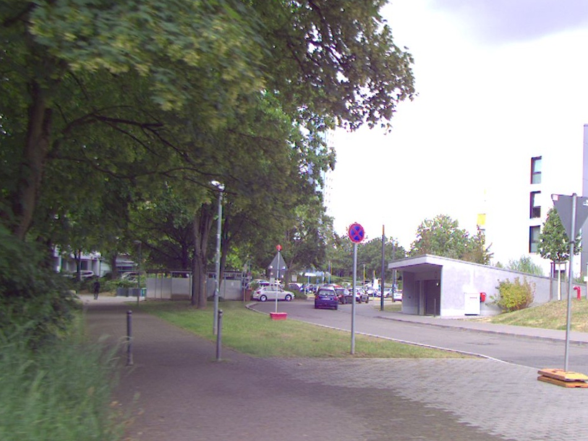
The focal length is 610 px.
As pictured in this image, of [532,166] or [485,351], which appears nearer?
[485,351]

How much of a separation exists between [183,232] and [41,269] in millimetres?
42717

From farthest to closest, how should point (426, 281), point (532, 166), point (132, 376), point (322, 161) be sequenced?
point (532, 166)
point (426, 281)
point (322, 161)
point (132, 376)

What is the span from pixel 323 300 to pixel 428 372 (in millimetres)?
32280

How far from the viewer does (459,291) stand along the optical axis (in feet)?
107

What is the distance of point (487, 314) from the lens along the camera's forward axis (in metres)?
27.2

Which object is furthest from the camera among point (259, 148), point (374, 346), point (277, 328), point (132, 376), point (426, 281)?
point (426, 281)

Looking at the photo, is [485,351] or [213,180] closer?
[213,180]

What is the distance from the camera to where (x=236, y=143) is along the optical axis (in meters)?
10.7

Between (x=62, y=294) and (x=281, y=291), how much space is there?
170 ft

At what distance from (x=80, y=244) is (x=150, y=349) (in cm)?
347

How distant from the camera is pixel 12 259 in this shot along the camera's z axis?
23.1 ft

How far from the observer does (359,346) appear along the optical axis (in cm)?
1320

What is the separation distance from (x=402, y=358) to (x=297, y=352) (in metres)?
2.07

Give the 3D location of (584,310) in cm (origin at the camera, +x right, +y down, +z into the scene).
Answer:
(1147, 337, 2311)

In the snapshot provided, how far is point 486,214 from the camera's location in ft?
177

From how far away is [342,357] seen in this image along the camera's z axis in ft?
37.7

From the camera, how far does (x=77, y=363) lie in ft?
17.5

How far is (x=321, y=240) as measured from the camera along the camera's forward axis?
2503 inches

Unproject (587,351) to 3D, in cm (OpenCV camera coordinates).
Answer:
(745, 316, 1476)

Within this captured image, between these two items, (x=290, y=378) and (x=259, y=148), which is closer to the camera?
(x=290, y=378)

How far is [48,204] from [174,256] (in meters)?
42.8

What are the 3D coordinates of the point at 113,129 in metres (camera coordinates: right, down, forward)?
(-3.32, -1.59, 11.75)
